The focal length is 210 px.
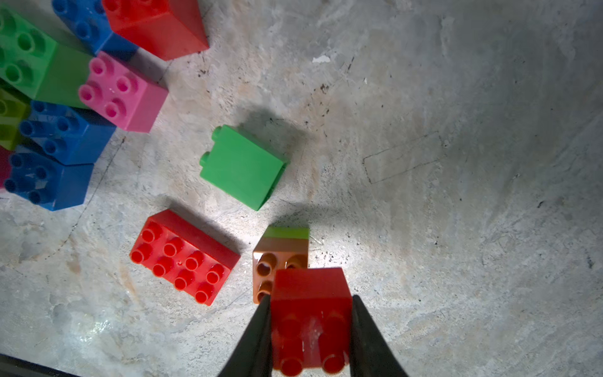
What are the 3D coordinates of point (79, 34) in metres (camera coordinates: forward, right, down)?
(0.118, -0.128, -0.079)

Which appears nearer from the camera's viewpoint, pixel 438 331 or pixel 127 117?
pixel 127 117

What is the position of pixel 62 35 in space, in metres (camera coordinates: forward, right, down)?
(0.114, -0.132, -0.076)

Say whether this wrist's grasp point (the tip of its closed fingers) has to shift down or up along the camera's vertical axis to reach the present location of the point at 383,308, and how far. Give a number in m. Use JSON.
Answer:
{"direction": "down", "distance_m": 0.039}

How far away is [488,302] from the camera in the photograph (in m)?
0.166

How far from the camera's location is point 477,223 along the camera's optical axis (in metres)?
0.156

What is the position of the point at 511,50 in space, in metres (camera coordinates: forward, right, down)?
(0.138, 0.133, -0.083)

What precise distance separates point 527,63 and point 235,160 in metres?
0.196

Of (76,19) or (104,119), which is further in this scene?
(104,119)

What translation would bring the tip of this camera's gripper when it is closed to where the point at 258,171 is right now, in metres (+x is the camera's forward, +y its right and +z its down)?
(0.023, -0.028, -0.059)

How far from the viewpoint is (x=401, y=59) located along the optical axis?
5.48 inches

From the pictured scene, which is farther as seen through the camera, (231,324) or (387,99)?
(231,324)

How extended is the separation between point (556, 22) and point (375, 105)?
0.403 feet

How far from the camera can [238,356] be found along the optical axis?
0.064m

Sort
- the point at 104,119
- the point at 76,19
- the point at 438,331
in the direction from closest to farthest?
the point at 76,19, the point at 104,119, the point at 438,331

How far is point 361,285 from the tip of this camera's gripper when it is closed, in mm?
83

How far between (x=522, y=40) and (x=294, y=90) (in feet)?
0.494

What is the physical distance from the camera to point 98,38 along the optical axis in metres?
0.121

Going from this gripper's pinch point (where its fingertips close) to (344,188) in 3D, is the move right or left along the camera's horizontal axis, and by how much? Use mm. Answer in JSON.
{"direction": "right", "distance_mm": 26}

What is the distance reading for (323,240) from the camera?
0.159 m

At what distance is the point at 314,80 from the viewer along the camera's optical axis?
5.57 inches

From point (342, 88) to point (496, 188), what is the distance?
0.128m

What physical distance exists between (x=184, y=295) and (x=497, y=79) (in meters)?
0.269

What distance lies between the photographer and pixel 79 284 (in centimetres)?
16.6

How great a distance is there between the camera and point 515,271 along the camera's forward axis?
161 millimetres

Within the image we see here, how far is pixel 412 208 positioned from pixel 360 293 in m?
0.073

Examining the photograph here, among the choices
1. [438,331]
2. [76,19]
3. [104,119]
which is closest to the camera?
[76,19]
